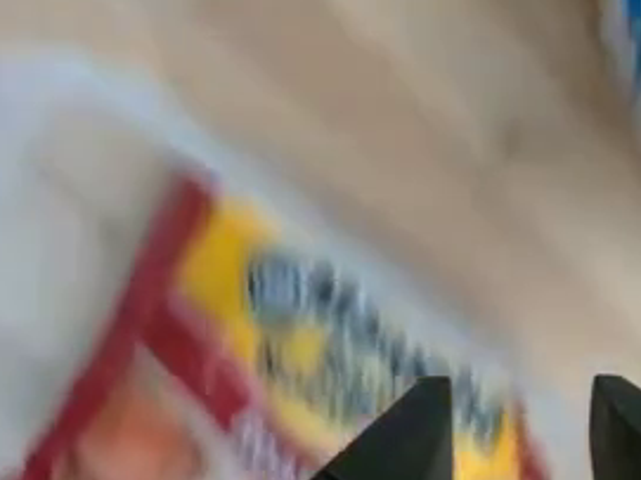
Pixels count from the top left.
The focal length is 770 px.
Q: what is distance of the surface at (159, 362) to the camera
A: roughly 22.2 centimeters
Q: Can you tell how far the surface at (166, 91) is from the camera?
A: roughly 22.9 centimeters
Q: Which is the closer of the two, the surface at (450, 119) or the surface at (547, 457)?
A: the surface at (450, 119)
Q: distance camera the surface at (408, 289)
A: roughly 24.7 centimeters
